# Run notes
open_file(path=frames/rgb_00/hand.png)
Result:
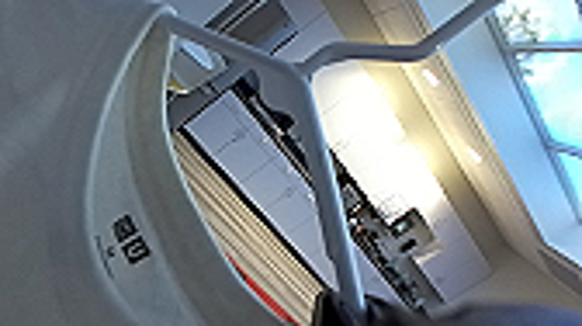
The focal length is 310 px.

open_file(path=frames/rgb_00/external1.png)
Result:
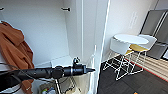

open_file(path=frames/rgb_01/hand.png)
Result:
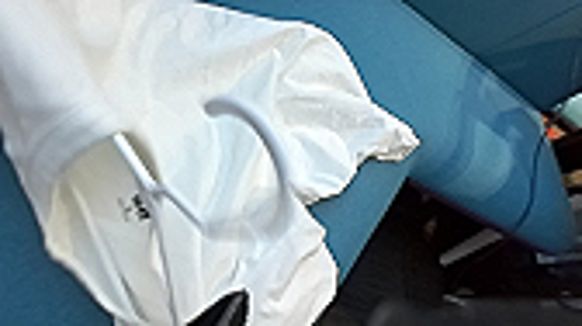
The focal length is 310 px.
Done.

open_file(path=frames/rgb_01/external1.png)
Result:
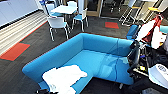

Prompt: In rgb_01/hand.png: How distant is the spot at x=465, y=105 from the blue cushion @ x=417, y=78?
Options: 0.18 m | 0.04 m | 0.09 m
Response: 0.18 m

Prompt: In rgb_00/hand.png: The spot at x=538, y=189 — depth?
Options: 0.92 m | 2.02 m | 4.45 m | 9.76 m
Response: 4.45 m

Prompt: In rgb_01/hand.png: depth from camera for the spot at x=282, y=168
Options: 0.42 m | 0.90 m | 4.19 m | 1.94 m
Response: 0.42 m

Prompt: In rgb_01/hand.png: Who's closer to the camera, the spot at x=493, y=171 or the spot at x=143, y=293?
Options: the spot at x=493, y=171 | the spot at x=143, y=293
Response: the spot at x=143, y=293

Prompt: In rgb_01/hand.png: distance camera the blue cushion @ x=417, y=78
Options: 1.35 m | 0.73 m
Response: 0.73 m

